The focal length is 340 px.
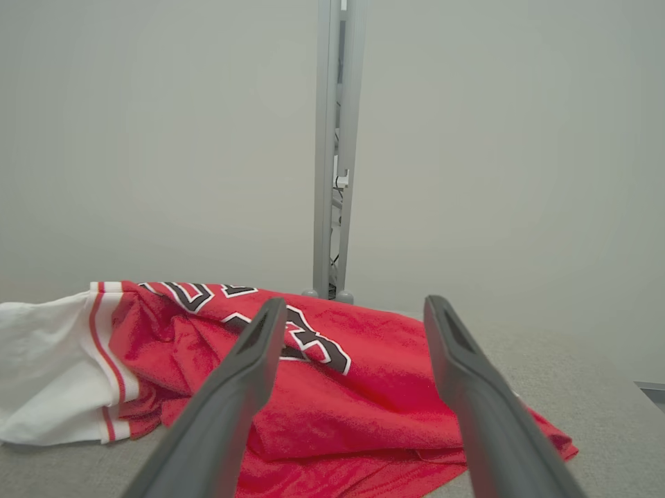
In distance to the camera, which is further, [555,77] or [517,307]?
[517,307]

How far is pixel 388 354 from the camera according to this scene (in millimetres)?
256

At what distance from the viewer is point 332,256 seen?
2.352ft

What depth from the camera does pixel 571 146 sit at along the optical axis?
58.1 cm

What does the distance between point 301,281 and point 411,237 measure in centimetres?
24.5

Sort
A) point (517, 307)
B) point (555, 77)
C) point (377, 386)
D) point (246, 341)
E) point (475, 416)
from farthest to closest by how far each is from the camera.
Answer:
point (517, 307), point (555, 77), point (377, 386), point (246, 341), point (475, 416)

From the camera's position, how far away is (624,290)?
2.103 ft

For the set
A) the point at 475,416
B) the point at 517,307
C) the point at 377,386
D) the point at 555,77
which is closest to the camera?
the point at 475,416

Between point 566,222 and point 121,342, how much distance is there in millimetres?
710

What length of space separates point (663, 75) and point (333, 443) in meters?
0.748

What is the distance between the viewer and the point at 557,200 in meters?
0.611

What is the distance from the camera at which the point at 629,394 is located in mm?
305

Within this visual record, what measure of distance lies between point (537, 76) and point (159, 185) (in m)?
0.698

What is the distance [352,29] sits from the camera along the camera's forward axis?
0.581 m

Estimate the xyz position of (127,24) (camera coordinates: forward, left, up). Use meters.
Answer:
(0.596, 0.338, 0.371)

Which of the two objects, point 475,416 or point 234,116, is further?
point 234,116

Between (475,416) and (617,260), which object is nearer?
(475,416)

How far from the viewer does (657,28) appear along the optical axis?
508mm

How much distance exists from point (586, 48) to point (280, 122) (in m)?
0.514

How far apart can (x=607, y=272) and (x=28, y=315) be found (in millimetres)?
842

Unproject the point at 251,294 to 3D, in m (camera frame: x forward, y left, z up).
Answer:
(0.261, 0.061, -0.035)

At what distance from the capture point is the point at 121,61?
616mm

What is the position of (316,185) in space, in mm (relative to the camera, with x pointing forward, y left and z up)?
(657, 30, 119)
